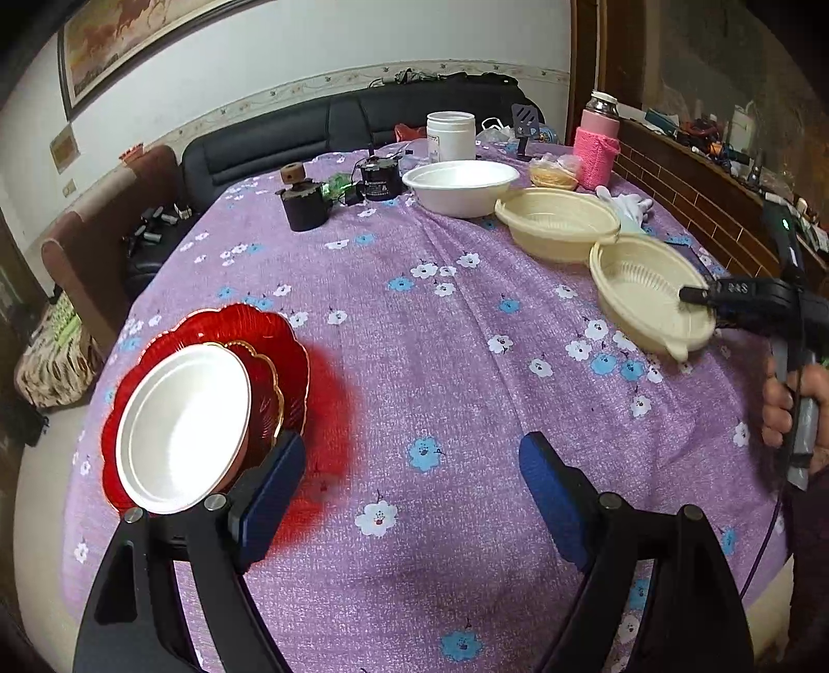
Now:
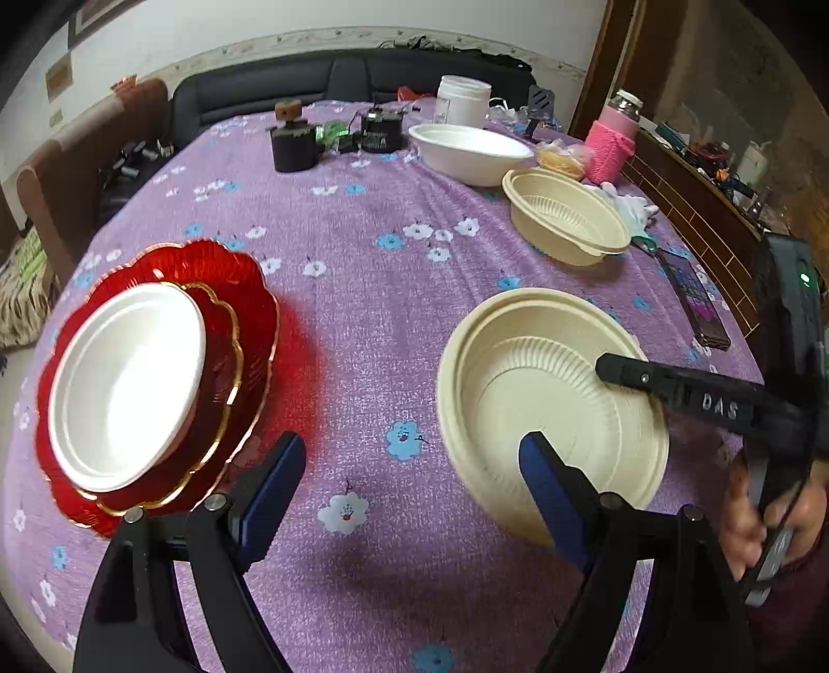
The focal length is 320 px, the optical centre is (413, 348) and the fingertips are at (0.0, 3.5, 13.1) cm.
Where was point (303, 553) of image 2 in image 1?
[343, 555]
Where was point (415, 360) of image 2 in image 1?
[430, 386]
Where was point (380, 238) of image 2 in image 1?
[391, 283]
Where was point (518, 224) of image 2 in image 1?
[521, 242]
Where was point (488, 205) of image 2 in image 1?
[486, 234]
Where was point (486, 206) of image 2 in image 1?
[484, 236]
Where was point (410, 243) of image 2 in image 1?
[418, 283]
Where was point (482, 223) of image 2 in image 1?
[481, 255]
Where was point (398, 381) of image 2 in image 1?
[417, 406]
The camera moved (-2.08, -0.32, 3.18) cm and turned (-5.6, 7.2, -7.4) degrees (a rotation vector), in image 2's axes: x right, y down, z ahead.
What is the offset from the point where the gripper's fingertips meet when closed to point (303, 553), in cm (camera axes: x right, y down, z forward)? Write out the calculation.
Match in image 1: (343, 555)
Lens distortion: noticeable, but triangulation still works here
Corrected for the turn = (343, 555) rotated by (5.6, -7.2, 7.4) degrees = (281, 508)
Parallax in y = 508 - 553 = -45 px
Pixels from centre = 508 - 348 = 160 px
Depth = (focal length * move down - pixels from centre * move ahead) / parallax = (320 * (-0.32) - 160 * 3.18) / (-45) = (-102.4 - 508.8) / (-45) = -611.2 / (-45) = 13.6 cm
Right of the camera ~ -5.8 cm
Down from the camera ~ 10.9 cm
From the fingertips = (right, down, depth) - fingertips = (-5.8, 10.9, 13.6) - (0.0, 3.5, 13.1) = (-5.8, 7.4, 0.5) cm
Between the fingers? no
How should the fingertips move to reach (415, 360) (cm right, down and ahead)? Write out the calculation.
Match in image 1: (430, 386)
Lens distortion: small
Corrected for the turn = (430, 386) rotated by (5.6, -7.2, 7.4) degrees = (387, 354)
Parallax in x = 387 - 415 = -28 px
Pixels from centre = 387 - 413 = -26 px
Depth = (focal length * move right - pixels from centre * move ahead) / parallax = (320 * (-2.08) - (-26) * 3.18) / (-28) = (-665.6 - (-82.68)) / (-28) = -582.92 / (-28) = 20.8 cm
Right of the camera = (x - centre x) * depth / focal length = (415 - 413) * 20.8 / 320 = 0.1 cm
Down from the camera = (y - centre y) * depth / focal length = (360 - 348) * 20.8 / 320 = 0.8 cm
From the fingertips = (right, down, depth) - fingertips = (0.1, 0.8, 20.8) - (0.0, 3.5, 13.1) = (0.1, -2.7, 7.7) cm
Between the fingers? no
